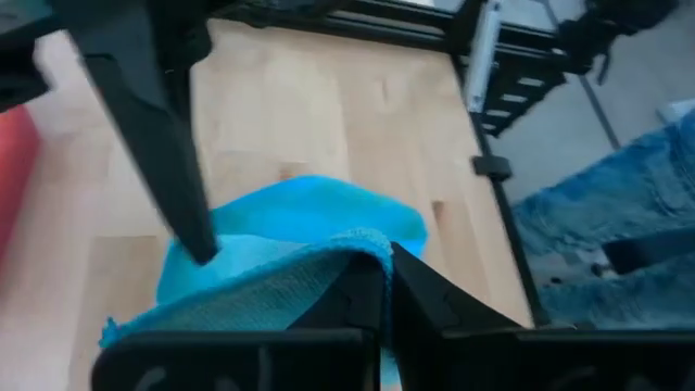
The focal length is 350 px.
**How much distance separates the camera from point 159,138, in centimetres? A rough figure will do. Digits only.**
8

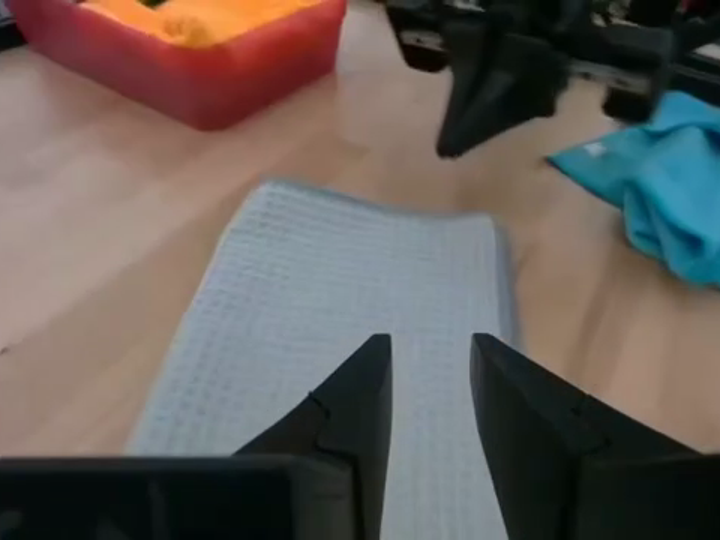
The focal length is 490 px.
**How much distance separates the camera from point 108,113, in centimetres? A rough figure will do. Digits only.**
39

